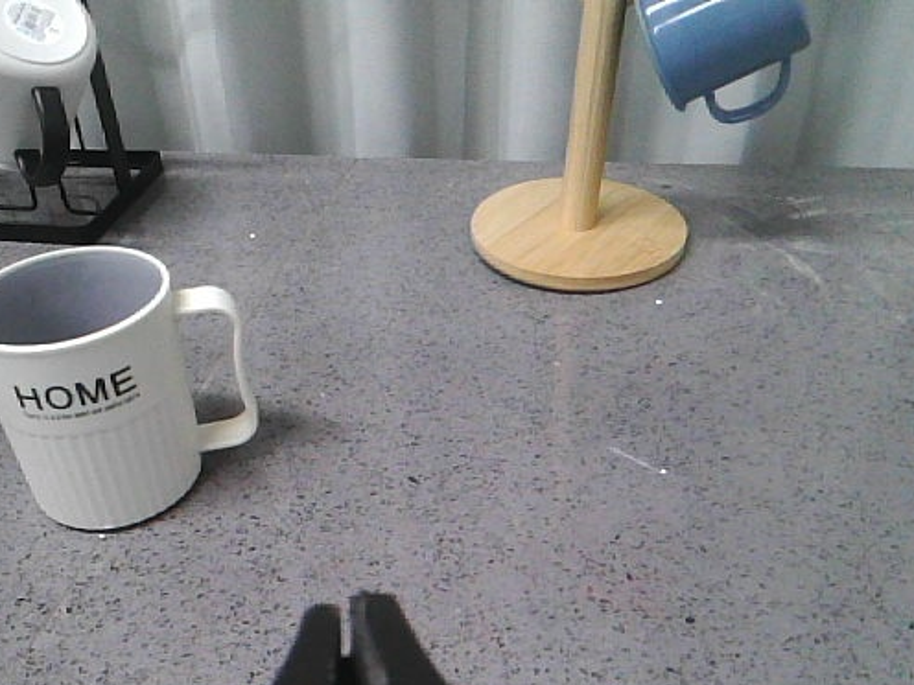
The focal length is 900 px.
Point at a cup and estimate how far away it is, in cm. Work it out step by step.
Pixel: (89, 313)
Edge pixels: (64, 248), (179, 498)
Size in pixels = √((179 - 64)² + (498 - 248)²) = 275 px
Physical size ≈ 11.6 cm
Depth = focal length × physical size / size in pixels = 900 × 11.6 / 275 = 38.0 cm
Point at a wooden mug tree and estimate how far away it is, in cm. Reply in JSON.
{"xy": [581, 231], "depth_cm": 53.8}
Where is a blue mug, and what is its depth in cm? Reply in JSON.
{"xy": [706, 45], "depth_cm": 43.2}
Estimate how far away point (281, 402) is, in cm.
45.3
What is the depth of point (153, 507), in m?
0.385
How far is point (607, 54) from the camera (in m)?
0.470
